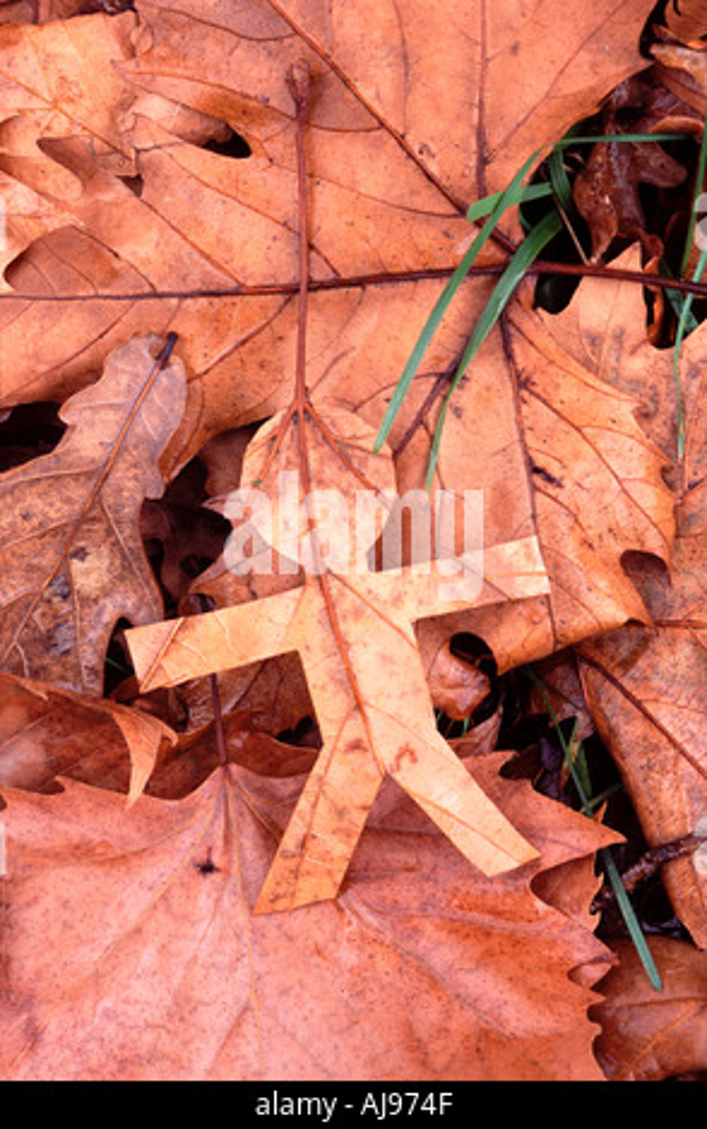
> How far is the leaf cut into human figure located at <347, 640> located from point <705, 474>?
0.091 m.
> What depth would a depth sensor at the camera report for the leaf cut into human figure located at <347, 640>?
0.308 m.
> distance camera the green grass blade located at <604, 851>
0.348 m.
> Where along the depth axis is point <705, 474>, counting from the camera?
0.329 m.
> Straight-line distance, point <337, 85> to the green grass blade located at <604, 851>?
0.187 m.
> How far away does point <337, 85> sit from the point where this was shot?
0.311 m.
